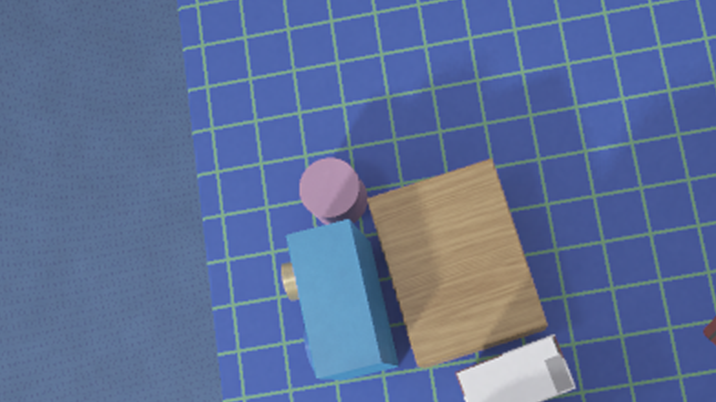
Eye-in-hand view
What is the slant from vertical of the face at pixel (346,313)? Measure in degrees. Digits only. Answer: 90
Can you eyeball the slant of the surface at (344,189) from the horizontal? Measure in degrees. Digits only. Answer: 0
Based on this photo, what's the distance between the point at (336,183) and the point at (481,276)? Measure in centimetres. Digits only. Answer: 9
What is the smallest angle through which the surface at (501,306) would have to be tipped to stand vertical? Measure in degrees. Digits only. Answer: 90
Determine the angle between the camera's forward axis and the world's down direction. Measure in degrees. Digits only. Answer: 16
